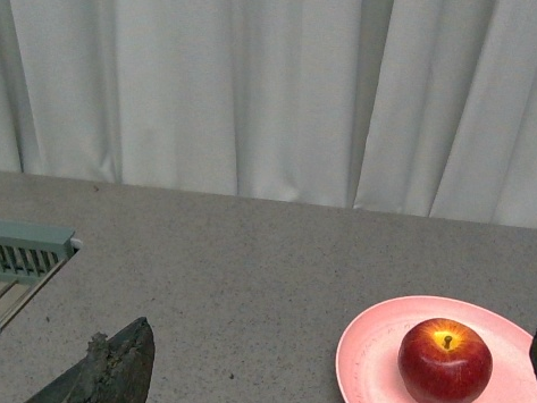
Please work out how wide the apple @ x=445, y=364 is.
~8 centimetres.
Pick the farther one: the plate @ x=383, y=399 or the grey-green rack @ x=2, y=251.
The grey-green rack.
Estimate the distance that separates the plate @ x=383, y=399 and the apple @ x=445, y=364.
~8 centimetres.
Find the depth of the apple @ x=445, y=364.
~38 centimetres.
